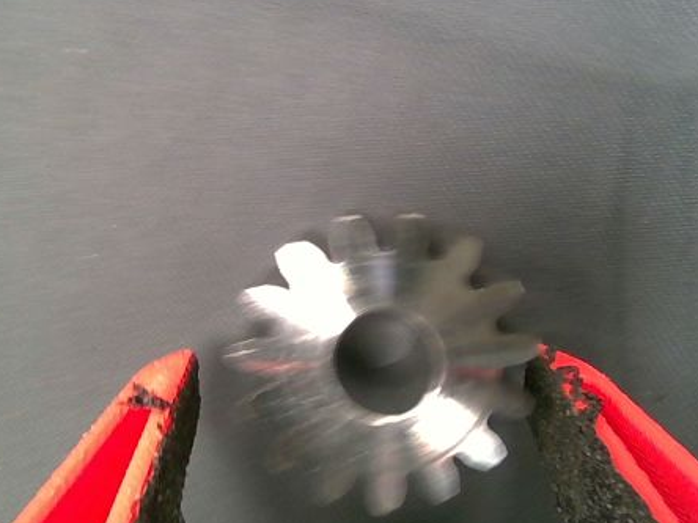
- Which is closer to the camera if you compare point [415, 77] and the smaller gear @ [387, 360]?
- the smaller gear @ [387, 360]
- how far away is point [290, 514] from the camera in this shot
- around 11.6 cm
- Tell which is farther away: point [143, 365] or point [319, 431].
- point [143, 365]
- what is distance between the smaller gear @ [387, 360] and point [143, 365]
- around 4.9 cm
